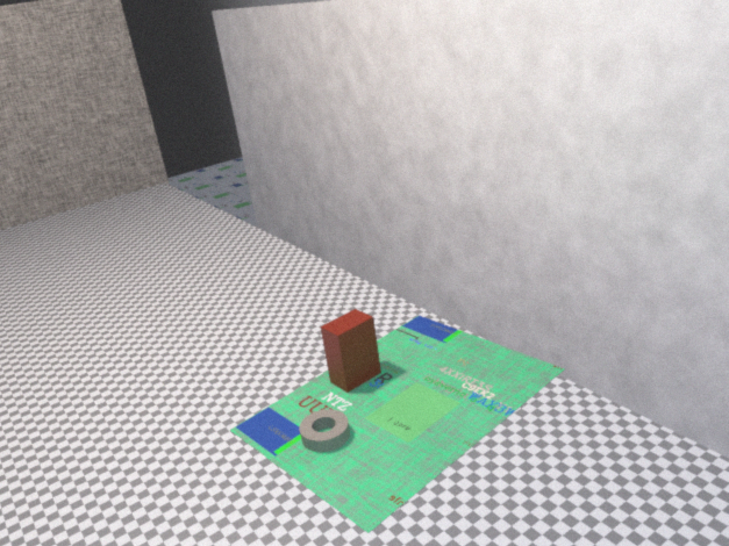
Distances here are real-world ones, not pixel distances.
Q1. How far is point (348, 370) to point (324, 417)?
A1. 8.9 centimeters.

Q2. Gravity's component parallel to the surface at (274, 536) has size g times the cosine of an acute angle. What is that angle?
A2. 90°.

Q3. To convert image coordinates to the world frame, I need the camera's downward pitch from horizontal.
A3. 25°.

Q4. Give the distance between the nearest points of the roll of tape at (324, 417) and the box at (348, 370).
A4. 6.3 centimeters.

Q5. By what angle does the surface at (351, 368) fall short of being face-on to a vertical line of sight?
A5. 90°.

